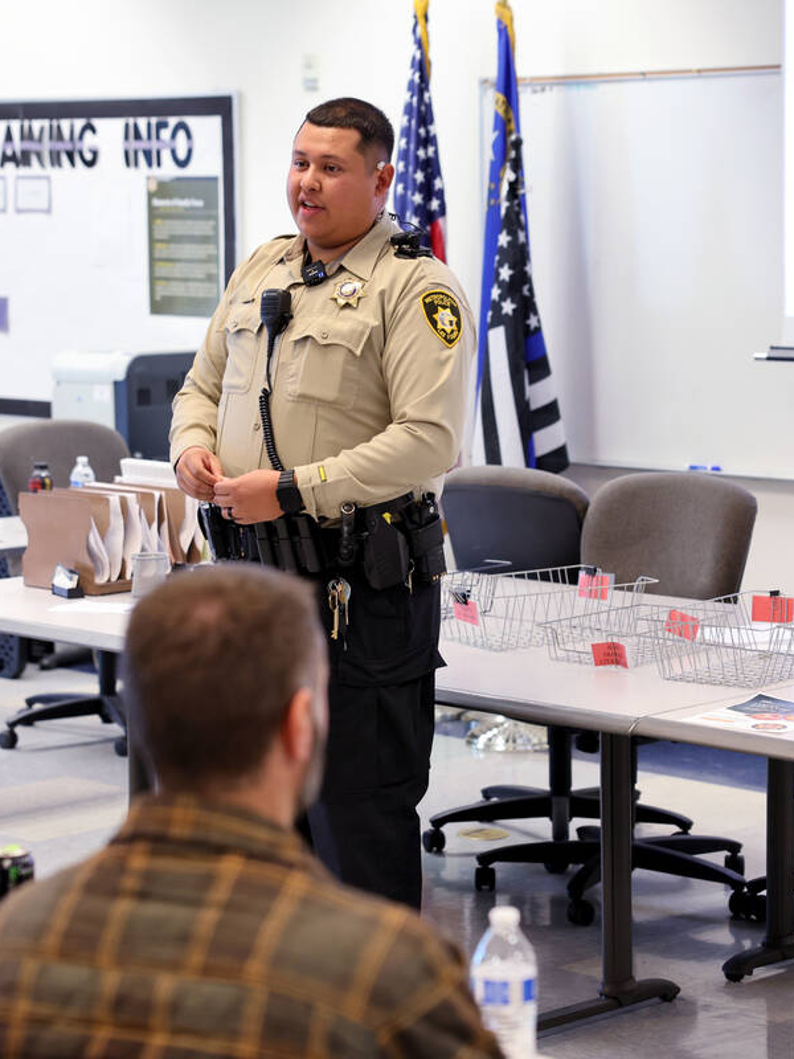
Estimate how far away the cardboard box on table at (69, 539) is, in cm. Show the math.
Edge pixels: (20, 518), (123, 518)
Real size ≈ 24.1 cm
Apparent size = 123 − 20 = 103 px
Focal length ≈ 1880 px
Depth = focal length × real size / apparent size = 1880 × 24.1 / 103 = 439.9 cm
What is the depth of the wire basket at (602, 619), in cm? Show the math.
Edge pixels: (545, 630), (649, 630)
Real size ≈ 20.8 cm
Apparent size = 649 − 545 = 104 px
Depth = focal length × real size / apparent size = 1880 × 20.8 / 104 = 376.0 cm
